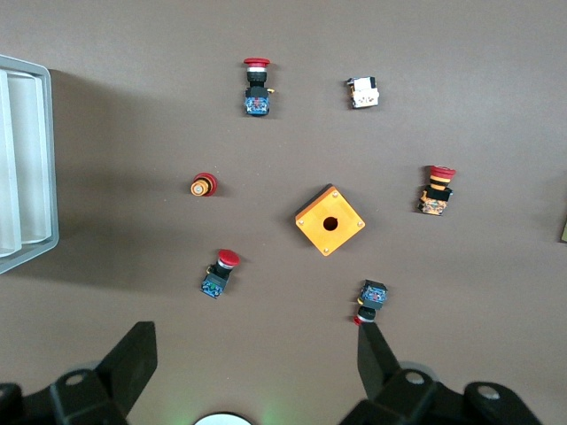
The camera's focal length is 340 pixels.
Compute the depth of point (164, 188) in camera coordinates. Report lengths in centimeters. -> 55.9 centimeters
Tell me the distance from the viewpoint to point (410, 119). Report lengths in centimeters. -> 52.7 centimeters
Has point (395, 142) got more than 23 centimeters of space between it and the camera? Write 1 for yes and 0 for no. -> 1
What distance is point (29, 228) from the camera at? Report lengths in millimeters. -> 541 millimeters
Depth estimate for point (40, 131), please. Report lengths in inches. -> 20.3 inches
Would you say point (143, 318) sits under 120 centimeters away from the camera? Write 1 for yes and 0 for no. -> 1
